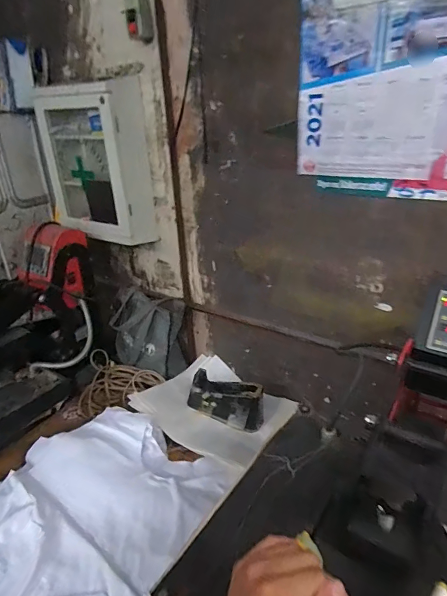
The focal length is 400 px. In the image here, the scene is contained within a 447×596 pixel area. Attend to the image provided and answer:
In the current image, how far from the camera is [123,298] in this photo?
116.1 cm

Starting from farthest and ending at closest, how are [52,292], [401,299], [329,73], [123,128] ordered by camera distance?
[52,292], [123,128], [401,299], [329,73]

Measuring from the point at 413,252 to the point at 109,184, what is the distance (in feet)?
2.452

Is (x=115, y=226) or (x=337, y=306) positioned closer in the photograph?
(x=337, y=306)

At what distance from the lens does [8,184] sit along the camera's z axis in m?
1.159

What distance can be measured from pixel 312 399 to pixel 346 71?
2.497 feet

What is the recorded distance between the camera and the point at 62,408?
109.0cm

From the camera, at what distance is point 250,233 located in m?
1.004

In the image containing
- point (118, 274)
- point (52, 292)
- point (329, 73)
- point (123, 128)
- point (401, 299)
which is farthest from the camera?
point (118, 274)

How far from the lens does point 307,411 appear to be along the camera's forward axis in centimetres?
69.2

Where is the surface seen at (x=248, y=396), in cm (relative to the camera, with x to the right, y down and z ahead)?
(6.5, 25.3, 103.1)

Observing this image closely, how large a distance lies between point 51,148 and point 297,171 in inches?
27.69

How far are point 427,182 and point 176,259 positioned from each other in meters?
0.687

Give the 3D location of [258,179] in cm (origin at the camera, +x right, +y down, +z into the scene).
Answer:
(8.2, -27.5, 93.1)

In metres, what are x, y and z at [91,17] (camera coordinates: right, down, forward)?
(-0.327, -0.695, 0.990)

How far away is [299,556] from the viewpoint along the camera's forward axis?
0.335 meters

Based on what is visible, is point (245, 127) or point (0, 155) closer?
point (245, 127)

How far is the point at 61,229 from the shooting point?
3.548ft

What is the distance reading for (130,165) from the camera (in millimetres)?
1016

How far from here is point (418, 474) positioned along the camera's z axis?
479 mm

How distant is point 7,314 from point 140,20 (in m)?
0.774

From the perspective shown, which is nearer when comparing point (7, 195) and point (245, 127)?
point (245, 127)

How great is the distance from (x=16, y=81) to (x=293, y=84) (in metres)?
0.778
